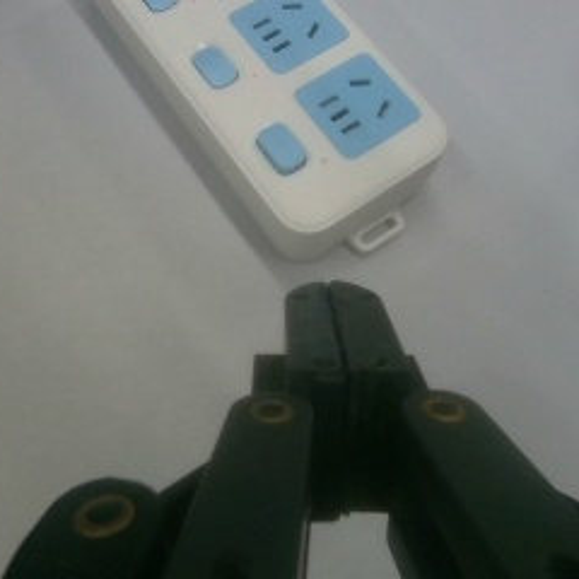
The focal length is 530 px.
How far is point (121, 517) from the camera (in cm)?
5.8
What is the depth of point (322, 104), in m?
0.187
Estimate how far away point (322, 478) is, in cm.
8.1
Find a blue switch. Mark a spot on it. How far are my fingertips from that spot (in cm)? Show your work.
Where the fingertips would meet: pixel (322, 319), depth ≈ 11.2 cm
Blue switch: pixel (283, 150), depth ≈ 17.8 cm
Ahead = object depth − fingertip depth = 17.8 − 11.2 = 6.6 cm
Right of the fingertips ≈ -0.8 cm
Down from the fingertips ≈ -5.4 cm
Distance = √(ahead² + right² + down²) = √(6.6² + (-0.8)² + (-5.4)²) = 8.6 cm
